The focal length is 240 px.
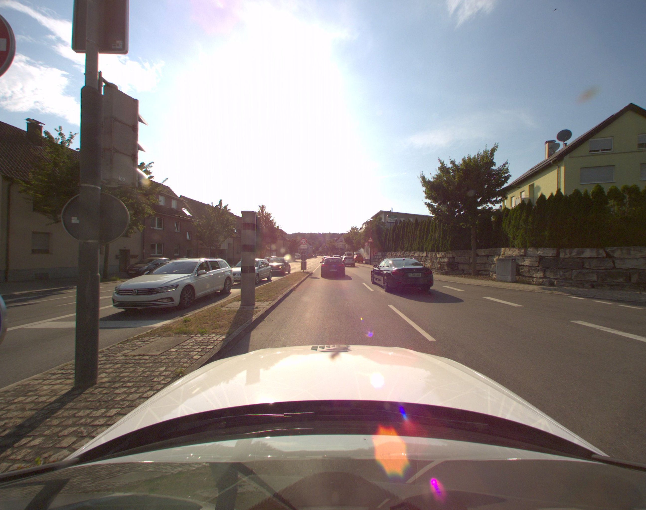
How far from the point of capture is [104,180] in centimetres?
278

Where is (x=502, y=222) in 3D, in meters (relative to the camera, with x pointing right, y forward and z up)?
(11.40, 15.76, 2.01)

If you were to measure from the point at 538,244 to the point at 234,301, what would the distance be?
14.2 m

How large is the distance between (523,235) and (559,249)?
1.97m

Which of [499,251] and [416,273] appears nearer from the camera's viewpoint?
[416,273]

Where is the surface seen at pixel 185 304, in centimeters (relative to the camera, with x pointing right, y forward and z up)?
(-409, 694, -144)

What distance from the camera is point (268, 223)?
45.9 m

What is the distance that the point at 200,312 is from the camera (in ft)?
20.2

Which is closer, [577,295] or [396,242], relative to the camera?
[577,295]

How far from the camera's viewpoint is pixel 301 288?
1133cm

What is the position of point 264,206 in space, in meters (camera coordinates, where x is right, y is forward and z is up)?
(-12.29, 46.99, 9.04)

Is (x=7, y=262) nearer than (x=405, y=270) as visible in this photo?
No

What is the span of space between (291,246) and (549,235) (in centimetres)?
6468

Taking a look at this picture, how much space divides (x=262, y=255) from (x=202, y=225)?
2670 cm

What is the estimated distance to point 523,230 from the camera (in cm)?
1281

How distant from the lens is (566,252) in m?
10.6

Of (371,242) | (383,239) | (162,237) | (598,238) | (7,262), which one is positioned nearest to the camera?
(598,238)

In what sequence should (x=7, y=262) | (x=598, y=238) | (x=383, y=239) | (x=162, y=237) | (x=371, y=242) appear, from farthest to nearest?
(x=371, y=242) → (x=383, y=239) → (x=162, y=237) → (x=7, y=262) → (x=598, y=238)

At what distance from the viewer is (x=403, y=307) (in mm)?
6918

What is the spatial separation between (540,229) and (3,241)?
29132 mm

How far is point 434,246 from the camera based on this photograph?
2000cm

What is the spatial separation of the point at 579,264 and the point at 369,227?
1094 inches

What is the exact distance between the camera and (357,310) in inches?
267
